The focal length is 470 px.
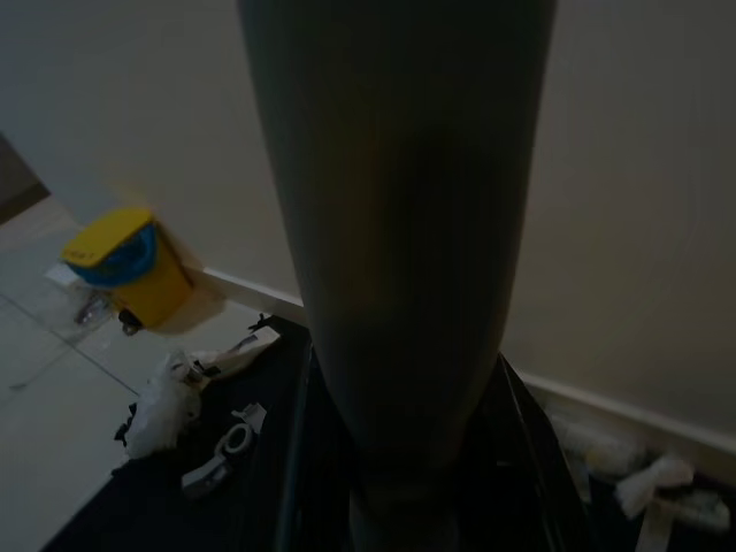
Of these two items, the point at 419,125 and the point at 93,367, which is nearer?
the point at 419,125

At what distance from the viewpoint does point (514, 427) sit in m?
0.07

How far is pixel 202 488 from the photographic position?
0.73 m

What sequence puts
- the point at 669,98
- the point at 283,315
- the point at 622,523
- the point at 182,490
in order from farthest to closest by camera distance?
the point at 283,315, the point at 182,490, the point at 622,523, the point at 669,98

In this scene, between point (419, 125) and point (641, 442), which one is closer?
point (419, 125)

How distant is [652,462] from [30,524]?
3.238ft

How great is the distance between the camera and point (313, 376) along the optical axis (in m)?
0.07

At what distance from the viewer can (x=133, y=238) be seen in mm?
1021

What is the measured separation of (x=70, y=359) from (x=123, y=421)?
1.054 feet

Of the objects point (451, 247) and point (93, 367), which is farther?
point (93, 367)

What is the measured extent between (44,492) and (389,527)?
1.02 meters

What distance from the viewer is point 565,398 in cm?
61.9

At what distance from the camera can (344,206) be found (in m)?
0.06

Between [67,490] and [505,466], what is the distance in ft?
3.30

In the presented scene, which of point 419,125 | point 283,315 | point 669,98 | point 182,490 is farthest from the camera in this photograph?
point 283,315

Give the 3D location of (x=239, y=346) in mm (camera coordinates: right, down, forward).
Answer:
(-253, 140, 904)

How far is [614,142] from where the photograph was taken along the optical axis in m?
0.38

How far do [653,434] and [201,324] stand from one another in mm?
893

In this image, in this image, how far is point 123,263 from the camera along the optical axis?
3.301ft

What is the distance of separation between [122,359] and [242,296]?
1.018 feet

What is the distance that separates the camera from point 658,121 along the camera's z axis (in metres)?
0.35

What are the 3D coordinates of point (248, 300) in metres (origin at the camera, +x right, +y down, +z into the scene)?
(-0.270, 0.057, 1.040)

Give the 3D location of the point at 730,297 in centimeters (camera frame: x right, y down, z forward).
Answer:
(32.6, 2.0, 40.9)
